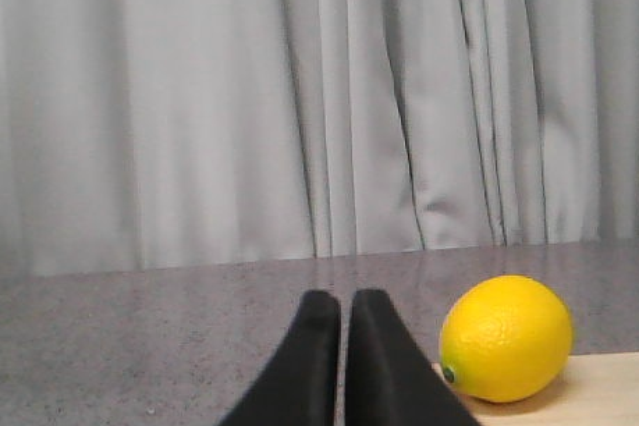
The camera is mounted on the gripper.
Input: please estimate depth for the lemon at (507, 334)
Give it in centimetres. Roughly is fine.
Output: Around 38 cm.
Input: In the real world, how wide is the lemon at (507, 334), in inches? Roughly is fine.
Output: Close to 3 in.
